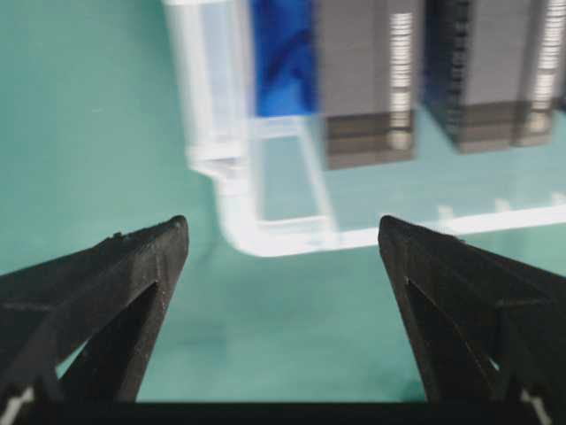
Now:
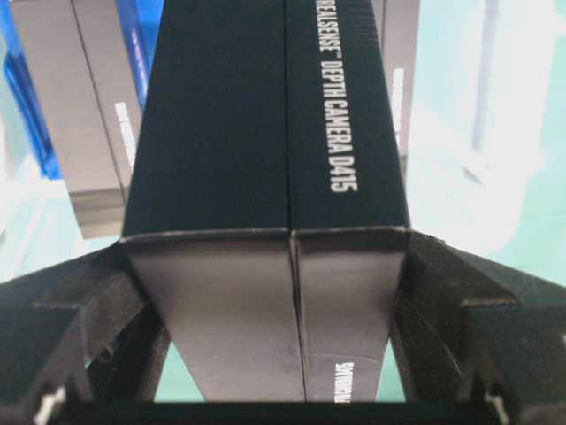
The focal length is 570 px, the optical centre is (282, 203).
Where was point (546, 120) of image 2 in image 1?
out of view
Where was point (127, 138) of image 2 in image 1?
[398, 55]
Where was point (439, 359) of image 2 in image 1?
on the gripper
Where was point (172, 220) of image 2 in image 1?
moved
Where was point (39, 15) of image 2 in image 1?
out of view
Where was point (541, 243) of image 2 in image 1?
out of view
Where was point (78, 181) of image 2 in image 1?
[334, 105]
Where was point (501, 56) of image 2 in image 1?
out of view
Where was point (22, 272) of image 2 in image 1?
[258, 204]
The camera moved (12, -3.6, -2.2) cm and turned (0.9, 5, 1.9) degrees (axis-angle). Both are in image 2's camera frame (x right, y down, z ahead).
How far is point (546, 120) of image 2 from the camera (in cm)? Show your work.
Same point in image 1: out of view, so can't triangulate
Estimated depth ≈ 51.6 cm
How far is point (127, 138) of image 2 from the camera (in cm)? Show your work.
Same point in image 1: (398, 55)
Lens distortion: small
Corrected for the turn = (398, 55) rotated by (-0.9, -5, -1.9) degrees = (342, 64)
Shift in x = 342 - 127 = 215 px
Pixels from centre = 342 - 282 = 60 px
Depth = (focal length · move right - pixels from centre · move ahead) / shift = (570 · 12 - 60 · (-2.2)) / 215 = (6840 - (-132)) / 215 = 6972 / 215 = 32.4 cm
